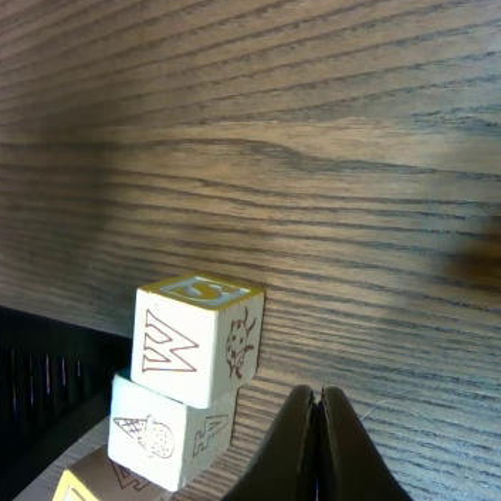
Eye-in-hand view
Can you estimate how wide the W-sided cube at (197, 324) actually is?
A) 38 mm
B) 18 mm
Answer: A)
